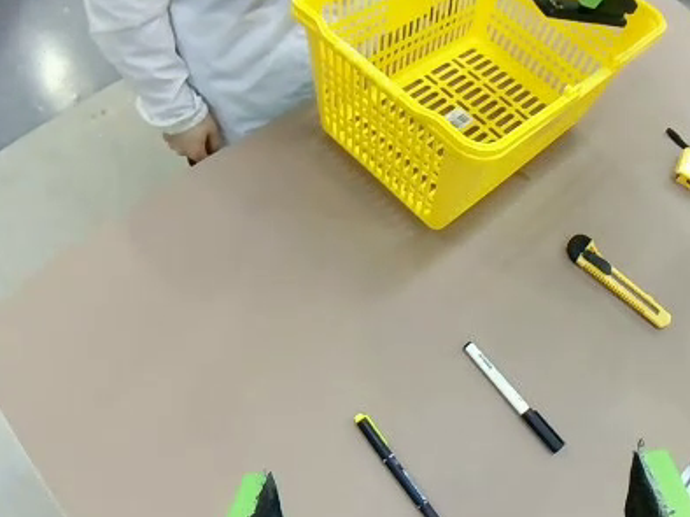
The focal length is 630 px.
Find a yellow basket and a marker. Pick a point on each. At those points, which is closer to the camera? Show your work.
Yellow basket: pixel (447, 81), depth ≈ 77.8 cm
Marker: pixel (524, 410), depth ≈ 59.4 cm
Depths: 59.4 < 77.8
Closer: marker
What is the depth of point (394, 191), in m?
0.655
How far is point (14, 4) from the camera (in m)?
1.940
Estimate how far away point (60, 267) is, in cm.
58.1
